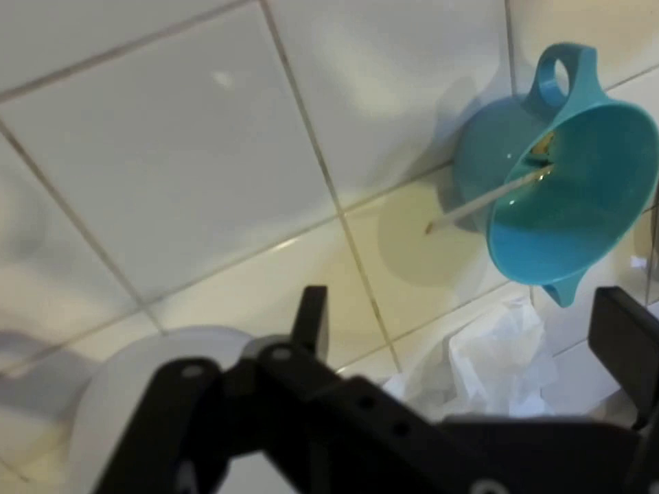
**From the camera, how far is the surface at [452, 95]?
[A] 253 millimeters
[B] 167 millimeters**
[A] 253 millimeters

**Could you check which is nearer to the camera, the surface at [12, 187] or the surface at [443, 96]?
[A] the surface at [12, 187]
[B] the surface at [443, 96]**
[A] the surface at [12, 187]

**Need depth of the surface at [58, 167] from the camera.
[A] 216 millimeters
[B] 394 millimeters**
[A] 216 millimeters

**I need the actual distance from the surface at [598, 408] to the surface at [347, 220], not the on-screen one.
[A] 754 millimeters
[B] 384 millimeters**
[B] 384 millimeters

**Distance, the surface at [452, 95] to the surface at [12, 187]?
[A] 202 millimeters
[B] 134 millimeters
[C] 89 millimeters**
[A] 202 millimeters

**What's the camera depth reading for the surface at [598, 408]?
[A] 491 millimeters
[B] 1189 millimeters
[C] 764 millimeters
[D] 315 millimeters**
[A] 491 millimeters

**Could you estimate how far the surface at [347, 220] is from the camera?
[A] 133 millimeters
[B] 274 millimeters
[C] 561 millimeters**
[B] 274 millimeters

**distance camera the surface at [208, 332]
[A] 835 millimeters
[B] 485 millimeters
[C] 164 millimeters
[D] 282 millimeters**
[D] 282 millimeters

